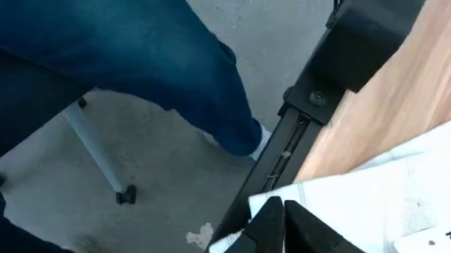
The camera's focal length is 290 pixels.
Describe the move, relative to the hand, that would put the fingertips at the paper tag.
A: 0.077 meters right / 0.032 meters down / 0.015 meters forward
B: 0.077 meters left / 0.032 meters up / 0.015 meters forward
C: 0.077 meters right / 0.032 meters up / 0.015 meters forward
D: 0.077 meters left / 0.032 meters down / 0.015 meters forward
A
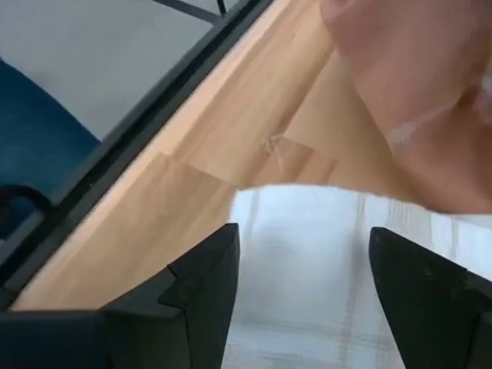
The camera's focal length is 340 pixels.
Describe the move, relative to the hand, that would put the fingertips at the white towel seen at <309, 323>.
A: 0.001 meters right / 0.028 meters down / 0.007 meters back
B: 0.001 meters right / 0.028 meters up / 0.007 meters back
A
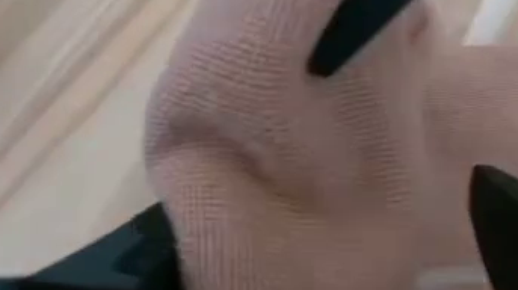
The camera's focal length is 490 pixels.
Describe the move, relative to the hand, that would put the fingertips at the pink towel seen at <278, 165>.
0.017 meters left / 0.017 meters up / 0.024 meters back
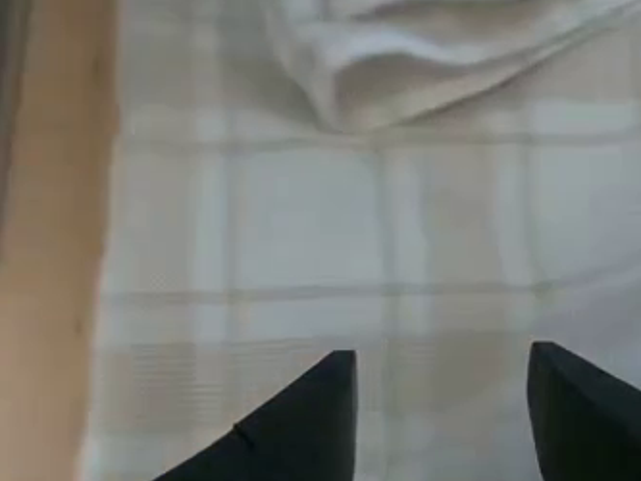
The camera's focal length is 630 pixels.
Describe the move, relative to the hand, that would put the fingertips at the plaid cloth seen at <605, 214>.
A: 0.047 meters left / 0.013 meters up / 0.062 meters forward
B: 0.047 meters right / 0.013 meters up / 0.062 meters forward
B
